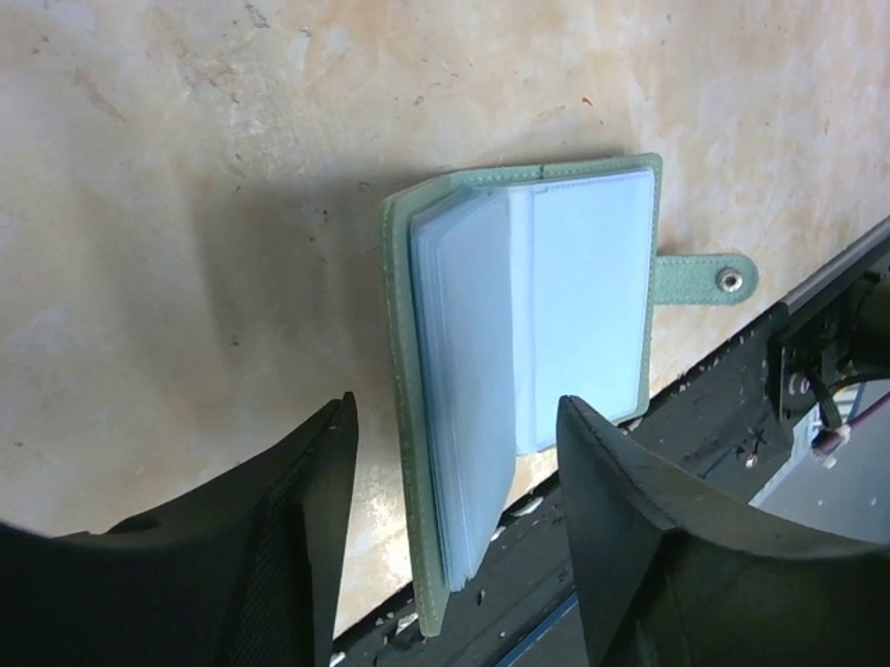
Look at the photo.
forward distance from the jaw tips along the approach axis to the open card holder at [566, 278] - 6 cm.
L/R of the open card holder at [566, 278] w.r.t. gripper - Right.
